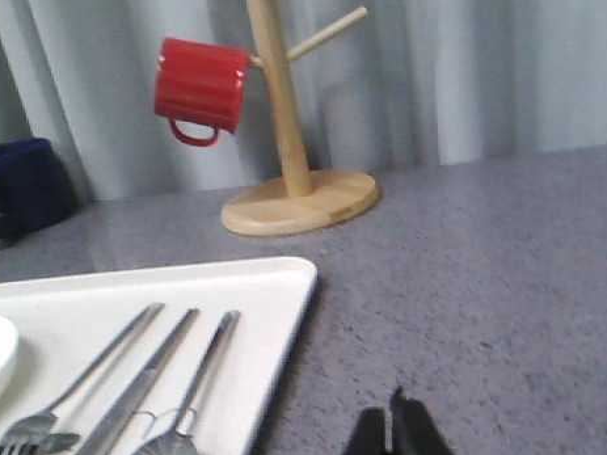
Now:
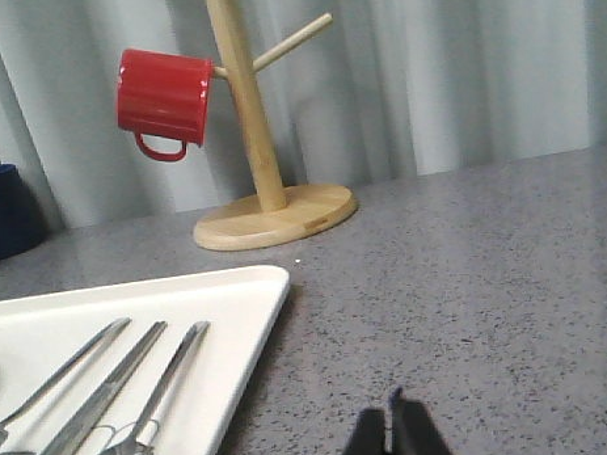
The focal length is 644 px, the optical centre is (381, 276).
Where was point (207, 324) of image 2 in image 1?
[239, 314]
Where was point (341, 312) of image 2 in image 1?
[365, 308]
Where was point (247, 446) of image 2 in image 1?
[279, 439]
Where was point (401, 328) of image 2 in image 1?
[423, 328]
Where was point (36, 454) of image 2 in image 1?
[82, 437]
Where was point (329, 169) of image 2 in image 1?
[354, 155]
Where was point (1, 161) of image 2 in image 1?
[35, 135]
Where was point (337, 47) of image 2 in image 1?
[369, 37]
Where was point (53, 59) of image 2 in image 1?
[87, 37]
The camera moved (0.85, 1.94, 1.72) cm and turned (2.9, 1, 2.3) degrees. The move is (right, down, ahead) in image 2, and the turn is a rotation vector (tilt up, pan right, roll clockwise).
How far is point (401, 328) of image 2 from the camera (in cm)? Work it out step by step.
Match in image 1: (423, 328)
Lens distortion: small
Corrected for the turn = (423, 328) rotated by (-2.9, -1, -2.3) degrees = (415, 359)
Shift in y = 359 - 328 = 31 px
Pixels from centre = 359 - 276 = 83 px
Depth = (focal length · move down - pixels from centre · move ahead) / shift = (644 · 1.94 - 83 · 1.72) / 31 = (1249.36 - 142.76) / 31 = 1106.6 / 31 = 35.7 cm
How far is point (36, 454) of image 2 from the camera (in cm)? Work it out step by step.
Match in image 1: (82, 437)
Lens distortion: small
Corrected for the turn = (82, 437) rotated by (-2.9, -1, -2.3) degrees = (71, 486)
Shift in x = 71 - 36 = 35 px
Pixels from centre = 71 - 381 = -310 px
Depth = (focal length · move right - pixels from centre · move ahead) / shift = (644 · 0.85 - (-310) · 1.72) / 35 = (547.4 - (-533.2)) / 35 = 1080.6 / 35 = 30.9 cm
